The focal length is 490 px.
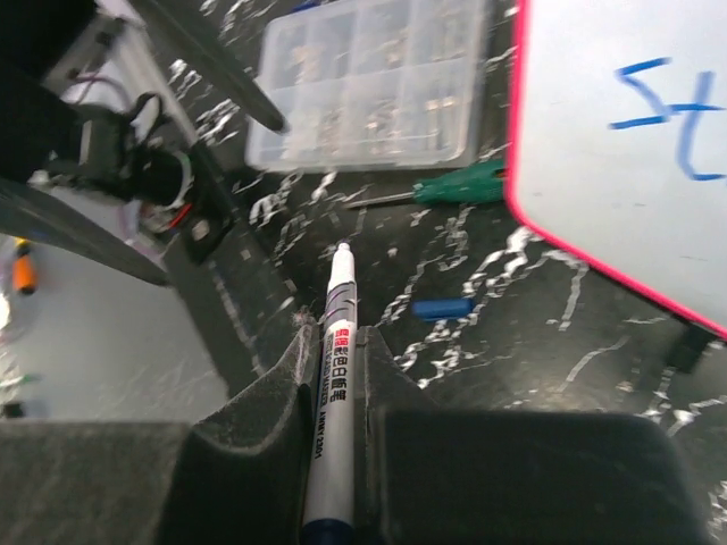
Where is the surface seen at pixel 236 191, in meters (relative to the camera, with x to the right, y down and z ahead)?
(-0.130, -0.083, 0.507)

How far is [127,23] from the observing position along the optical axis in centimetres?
68.1

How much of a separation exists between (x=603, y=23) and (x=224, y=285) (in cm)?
40.1

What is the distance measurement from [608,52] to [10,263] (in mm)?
924

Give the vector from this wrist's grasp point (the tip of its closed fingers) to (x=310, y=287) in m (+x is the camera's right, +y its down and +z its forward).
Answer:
(-0.040, -0.006, 0.285)

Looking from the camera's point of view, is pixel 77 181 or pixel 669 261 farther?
pixel 77 181

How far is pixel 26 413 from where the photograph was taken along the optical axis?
2.357 feet

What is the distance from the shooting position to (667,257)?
0.795 feet

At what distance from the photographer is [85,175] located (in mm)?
438

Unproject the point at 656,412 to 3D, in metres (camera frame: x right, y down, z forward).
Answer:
(0.167, 0.080, 0.276)

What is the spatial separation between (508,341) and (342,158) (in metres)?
0.182

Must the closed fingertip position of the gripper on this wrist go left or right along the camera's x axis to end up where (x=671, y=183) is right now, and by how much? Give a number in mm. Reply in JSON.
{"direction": "right", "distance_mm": 143}

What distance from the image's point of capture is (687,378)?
27.0 centimetres

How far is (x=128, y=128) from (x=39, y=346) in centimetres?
43.2

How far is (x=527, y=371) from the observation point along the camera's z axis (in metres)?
0.320

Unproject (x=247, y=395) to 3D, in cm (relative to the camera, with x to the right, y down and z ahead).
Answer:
(-2.1, 2.3, 9.0)

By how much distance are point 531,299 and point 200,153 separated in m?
0.394

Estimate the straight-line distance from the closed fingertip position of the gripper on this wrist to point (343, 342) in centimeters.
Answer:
2.7

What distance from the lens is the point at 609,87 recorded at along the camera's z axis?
0.209 m

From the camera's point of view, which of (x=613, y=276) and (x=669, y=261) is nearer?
(x=669, y=261)

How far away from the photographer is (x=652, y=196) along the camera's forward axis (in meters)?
0.227

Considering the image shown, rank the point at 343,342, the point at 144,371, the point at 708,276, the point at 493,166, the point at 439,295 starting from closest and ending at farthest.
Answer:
the point at 343,342
the point at 708,276
the point at 493,166
the point at 439,295
the point at 144,371

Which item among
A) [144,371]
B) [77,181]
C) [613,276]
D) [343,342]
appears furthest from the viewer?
[144,371]

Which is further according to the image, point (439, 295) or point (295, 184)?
point (295, 184)

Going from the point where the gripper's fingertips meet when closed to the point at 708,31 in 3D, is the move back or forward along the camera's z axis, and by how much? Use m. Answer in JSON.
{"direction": "forward", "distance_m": 0.019}

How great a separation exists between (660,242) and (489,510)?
0.253m

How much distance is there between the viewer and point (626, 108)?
0.687 ft
